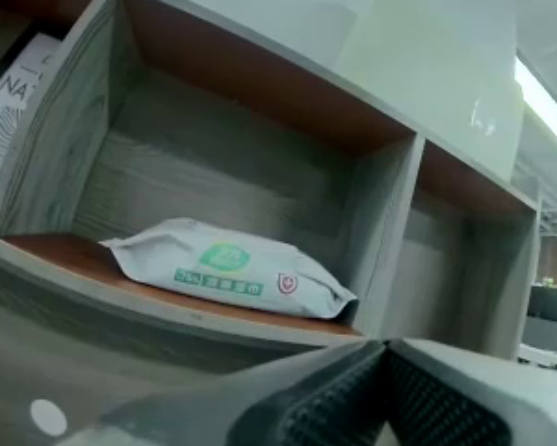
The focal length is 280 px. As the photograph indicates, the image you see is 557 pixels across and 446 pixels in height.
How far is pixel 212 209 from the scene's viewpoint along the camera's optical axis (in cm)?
33.5

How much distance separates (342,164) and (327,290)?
7.29 inches

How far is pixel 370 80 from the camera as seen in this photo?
1.263 ft

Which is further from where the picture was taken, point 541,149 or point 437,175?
point 541,149

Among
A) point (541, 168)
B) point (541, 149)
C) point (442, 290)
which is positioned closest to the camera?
point (442, 290)

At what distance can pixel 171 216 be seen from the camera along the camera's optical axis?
32.6 centimetres

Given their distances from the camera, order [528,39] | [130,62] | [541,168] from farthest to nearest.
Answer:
1. [541,168]
2. [528,39]
3. [130,62]

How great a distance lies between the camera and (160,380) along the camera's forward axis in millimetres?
320

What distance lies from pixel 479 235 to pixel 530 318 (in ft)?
7.319

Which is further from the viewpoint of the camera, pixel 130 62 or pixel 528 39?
pixel 528 39

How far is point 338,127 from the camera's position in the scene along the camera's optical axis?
300 millimetres

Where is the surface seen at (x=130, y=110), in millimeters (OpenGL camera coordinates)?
(-175, 122, -314)

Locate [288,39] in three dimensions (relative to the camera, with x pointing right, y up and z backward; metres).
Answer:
(0.000, 0.257, -0.358)

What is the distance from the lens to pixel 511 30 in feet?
1.568

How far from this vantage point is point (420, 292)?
1.294ft

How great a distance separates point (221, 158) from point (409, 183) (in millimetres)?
215

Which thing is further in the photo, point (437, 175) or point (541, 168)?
point (541, 168)

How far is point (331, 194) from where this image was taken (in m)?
0.362

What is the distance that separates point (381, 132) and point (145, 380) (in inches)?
15.20

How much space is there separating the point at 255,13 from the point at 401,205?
13.25 inches

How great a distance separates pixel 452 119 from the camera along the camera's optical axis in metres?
0.422

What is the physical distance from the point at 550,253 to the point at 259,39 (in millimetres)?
6031

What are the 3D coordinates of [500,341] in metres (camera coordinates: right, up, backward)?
(0.307, -0.186, -0.308)
